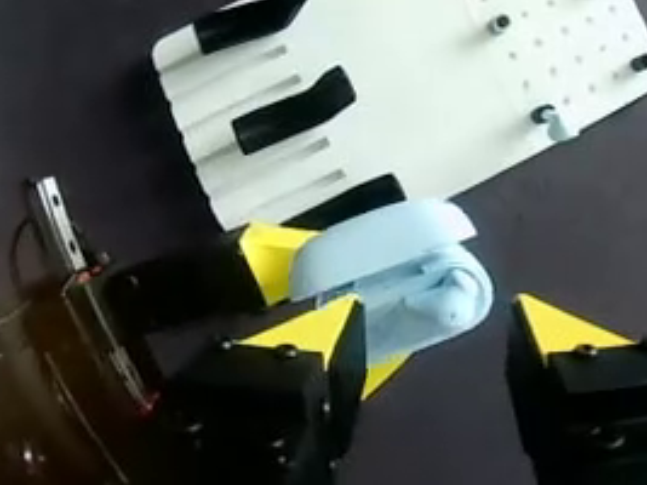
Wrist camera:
Input: What depth does the camera see the spot at pixel 134,331 at?
[1] 85 mm
[2] 46 mm
[3] 156 mm
Output: 3
Input: Which one is closer to the lens, the spot at pixel 69,374 or the spot at pixel 553,270, in this image?
[1] the spot at pixel 553,270
[2] the spot at pixel 69,374
Output: 2
Input: Distance of the spot at pixel 405,316 from the lens?
[1] 137 mm
[2] 281 mm
Output: 1
Input: Depth of the spot at pixel 27,163 from the viewer?
[1] 2277 mm
[2] 1176 mm
[3] 314 mm
[4] 608 mm
Output: 3
Input: What distance is the spot at pixel 124,56 from the camera at?
[1] 64 mm
[2] 138 mm
[3] 298 mm
Output: 3
Input: Estimate the camera's range to the spot at pixel 488,149.
[1] 284 mm
[2] 90 mm
[3] 159 mm
[4] 505 mm
Output: 1
